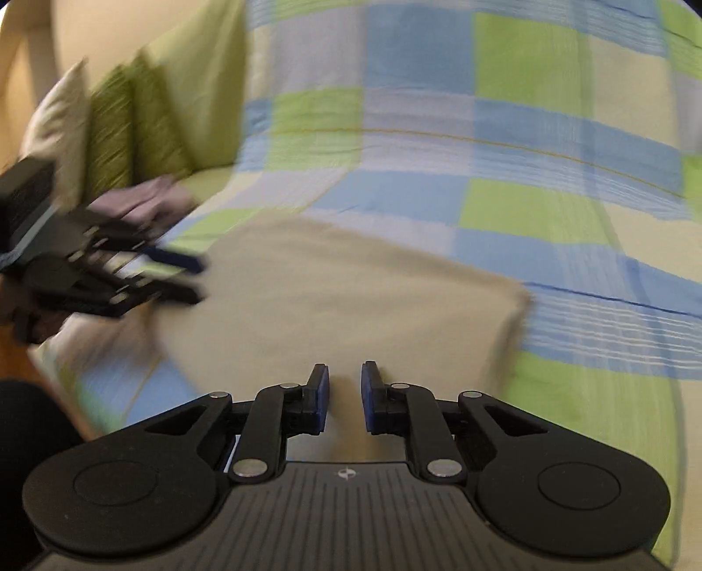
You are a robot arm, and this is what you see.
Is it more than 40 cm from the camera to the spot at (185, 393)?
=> no
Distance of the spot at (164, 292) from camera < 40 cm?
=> yes
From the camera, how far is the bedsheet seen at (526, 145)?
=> About 38.6 cm from the camera.
